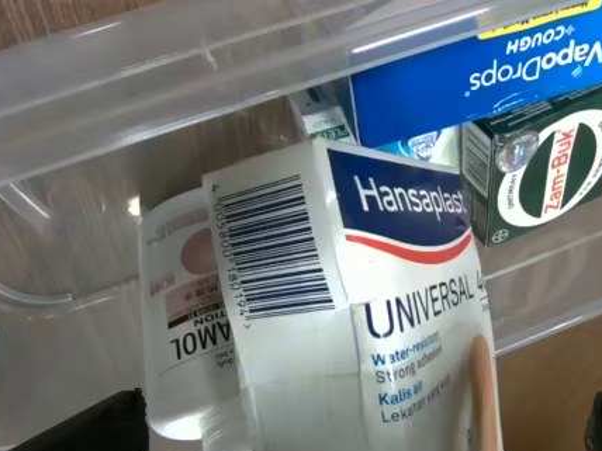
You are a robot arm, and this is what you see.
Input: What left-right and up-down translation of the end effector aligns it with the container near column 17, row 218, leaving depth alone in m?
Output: 0.143 m to the left; 0.004 m up
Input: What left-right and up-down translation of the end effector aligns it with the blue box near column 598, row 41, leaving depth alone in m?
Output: 0.059 m to the right; 0.070 m up
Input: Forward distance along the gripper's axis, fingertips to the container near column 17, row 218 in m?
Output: 0.101 m
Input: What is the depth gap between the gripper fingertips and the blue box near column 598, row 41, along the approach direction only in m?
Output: 0.057 m
